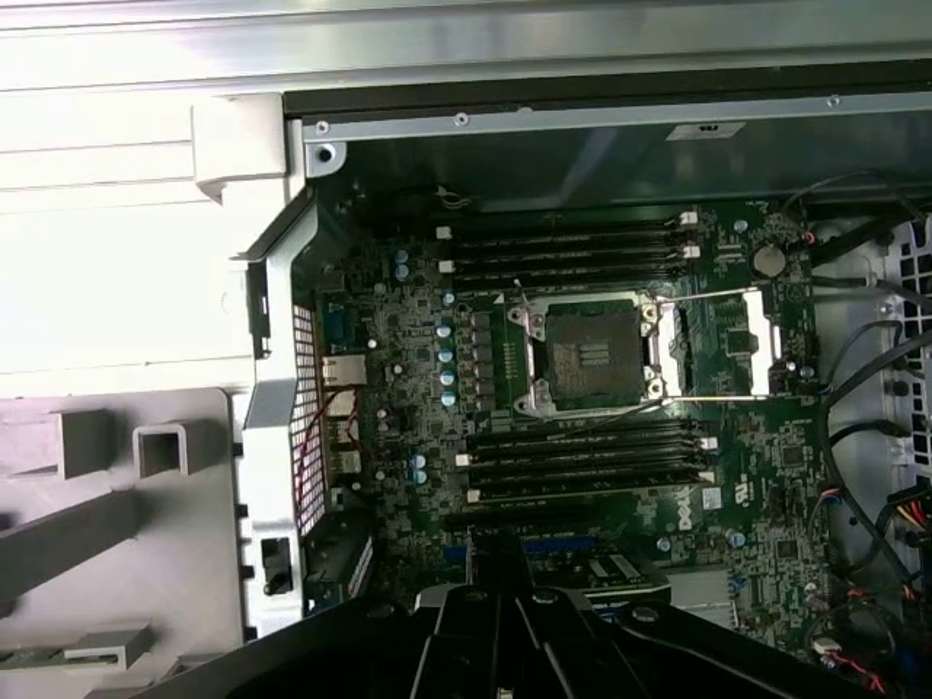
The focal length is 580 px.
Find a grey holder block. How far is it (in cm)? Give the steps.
Pixel: (179, 444)
Endpoints: (133, 451), (213, 446)
Size in pixels = √((213 - 133)² + (451 - 446)²) = 80 px
Real size ≈ 4.4 cm
Depth = focal length × real size / size in pixels = 580 × 4.4 / 80 = 31.9 cm
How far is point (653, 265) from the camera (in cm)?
35.8
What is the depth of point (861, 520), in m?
0.343
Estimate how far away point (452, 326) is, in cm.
35.5
